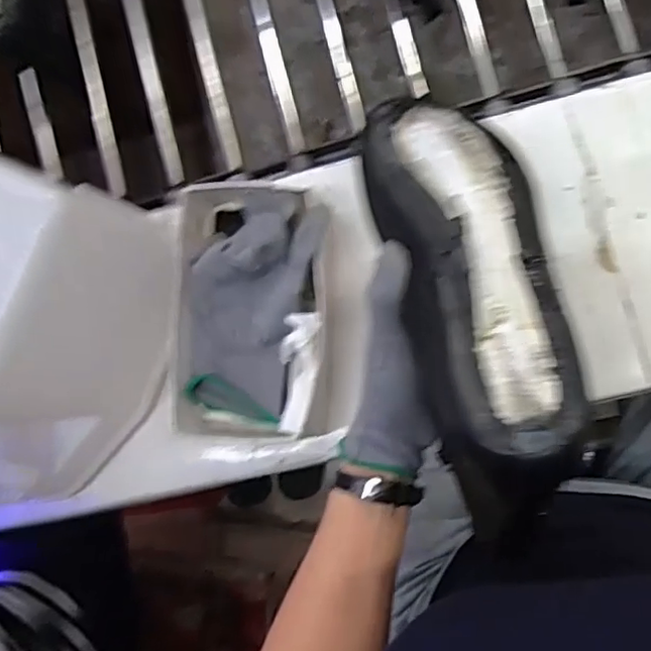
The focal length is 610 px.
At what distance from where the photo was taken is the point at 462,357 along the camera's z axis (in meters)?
0.27

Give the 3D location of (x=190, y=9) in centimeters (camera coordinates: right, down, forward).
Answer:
(-11.3, -28.8, 62.2)

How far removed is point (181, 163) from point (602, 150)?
1.221 feet

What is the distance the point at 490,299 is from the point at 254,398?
0.23 m

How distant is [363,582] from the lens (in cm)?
35.8

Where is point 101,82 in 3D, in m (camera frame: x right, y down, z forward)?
(-0.198, -0.225, 0.648)

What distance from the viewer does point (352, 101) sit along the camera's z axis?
0.56 meters

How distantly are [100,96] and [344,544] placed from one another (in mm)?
493

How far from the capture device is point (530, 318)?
10.86 inches

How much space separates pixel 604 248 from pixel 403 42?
25.7 cm

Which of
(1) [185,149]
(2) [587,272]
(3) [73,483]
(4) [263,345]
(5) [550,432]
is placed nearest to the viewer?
(5) [550,432]

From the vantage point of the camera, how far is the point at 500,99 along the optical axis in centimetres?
50.8

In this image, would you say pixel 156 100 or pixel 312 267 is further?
pixel 156 100

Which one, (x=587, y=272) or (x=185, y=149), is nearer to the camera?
(x=587, y=272)

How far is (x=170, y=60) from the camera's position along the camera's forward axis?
0.62 meters

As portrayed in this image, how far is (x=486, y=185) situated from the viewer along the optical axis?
1.049 ft

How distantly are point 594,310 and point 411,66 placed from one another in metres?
0.27

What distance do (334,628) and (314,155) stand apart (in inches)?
15.24

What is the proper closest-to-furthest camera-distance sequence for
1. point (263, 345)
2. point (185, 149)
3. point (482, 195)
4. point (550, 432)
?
point (550, 432), point (482, 195), point (263, 345), point (185, 149)

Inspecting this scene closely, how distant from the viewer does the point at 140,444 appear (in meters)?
0.55

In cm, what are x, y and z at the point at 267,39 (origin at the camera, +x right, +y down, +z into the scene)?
(-4.2, -25.3, 58.7)

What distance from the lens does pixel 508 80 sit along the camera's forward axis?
678 mm
